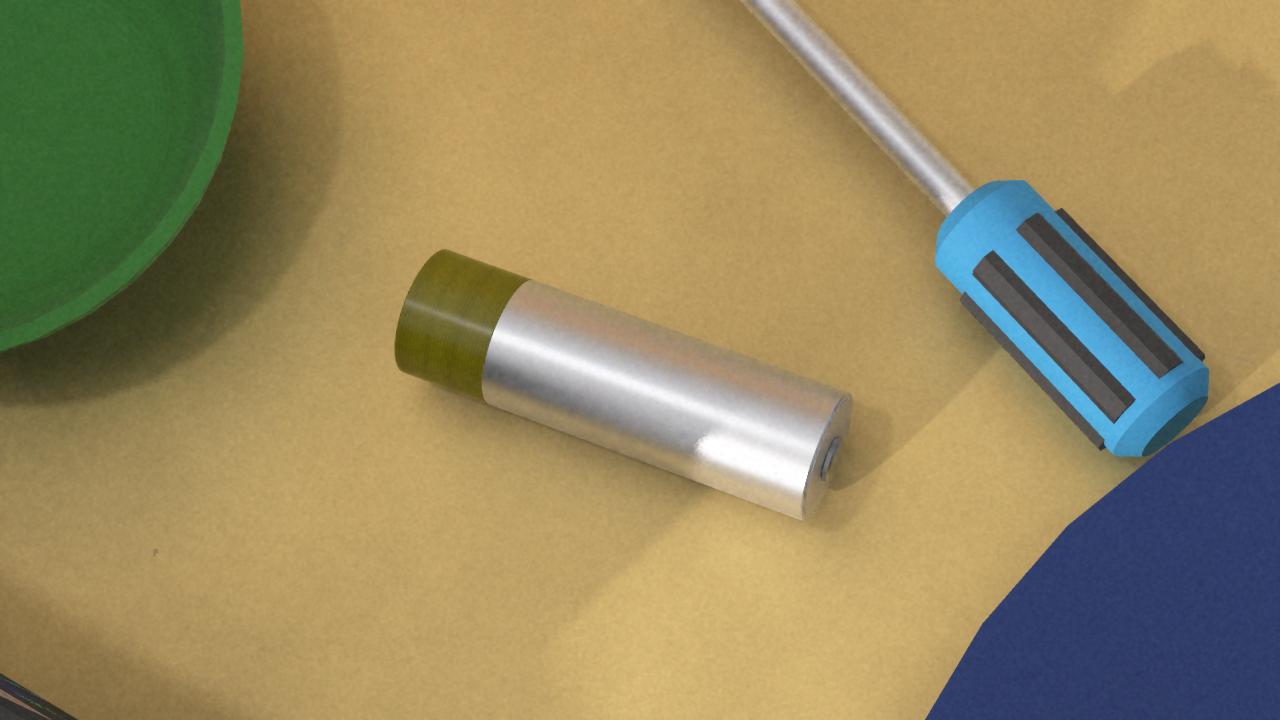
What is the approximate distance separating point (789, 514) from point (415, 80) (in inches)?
4.09

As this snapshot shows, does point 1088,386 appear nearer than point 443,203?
Yes

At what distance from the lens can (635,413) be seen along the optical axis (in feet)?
1.281

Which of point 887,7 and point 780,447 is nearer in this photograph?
point 780,447

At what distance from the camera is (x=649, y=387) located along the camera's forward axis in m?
0.390

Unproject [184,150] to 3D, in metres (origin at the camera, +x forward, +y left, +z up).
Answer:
(0.427, 0.076, 0.035)

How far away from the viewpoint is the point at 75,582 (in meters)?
0.417

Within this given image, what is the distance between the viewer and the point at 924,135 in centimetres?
40.6

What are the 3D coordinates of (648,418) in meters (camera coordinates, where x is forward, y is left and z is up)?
(0.390, -0.001, -0.009)

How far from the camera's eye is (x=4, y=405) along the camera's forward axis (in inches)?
16.87

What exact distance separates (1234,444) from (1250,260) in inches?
1.74

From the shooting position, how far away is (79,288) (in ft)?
1.378

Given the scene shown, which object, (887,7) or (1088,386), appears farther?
(887,7)

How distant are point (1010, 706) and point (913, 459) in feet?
0.165

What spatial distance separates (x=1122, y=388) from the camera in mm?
379

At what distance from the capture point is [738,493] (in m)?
0.392

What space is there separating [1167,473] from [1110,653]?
0.027 meters
